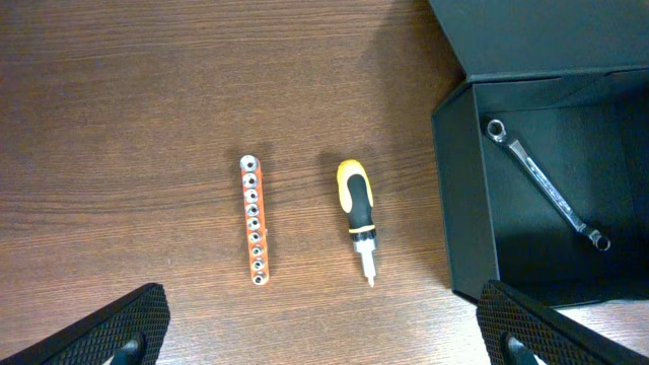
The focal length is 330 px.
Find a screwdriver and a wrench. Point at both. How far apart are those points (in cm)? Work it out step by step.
Screwdriver: at (355, 191), depth ≈ 29.7 cm
Wrench: at (497, 133), depth ≈ 33.6 cm
Offset across the image ≈ 16.1 cm
Depth offset = 33.6 - 29.7 = 3.9 cm
Total distance = √(offset across the image² + depth offset²) = √(16.1² + 3.9²) = 16.6 cm
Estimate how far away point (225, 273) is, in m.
0.314
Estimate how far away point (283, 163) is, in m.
0.328
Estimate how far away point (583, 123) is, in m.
0.342
